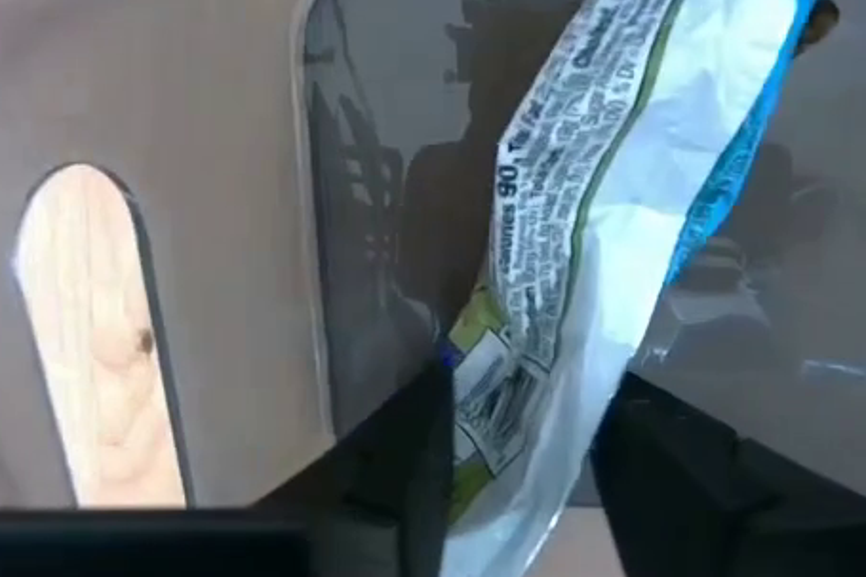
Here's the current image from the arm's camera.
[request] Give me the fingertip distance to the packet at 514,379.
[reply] 1.1 cm
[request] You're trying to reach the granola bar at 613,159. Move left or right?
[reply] right
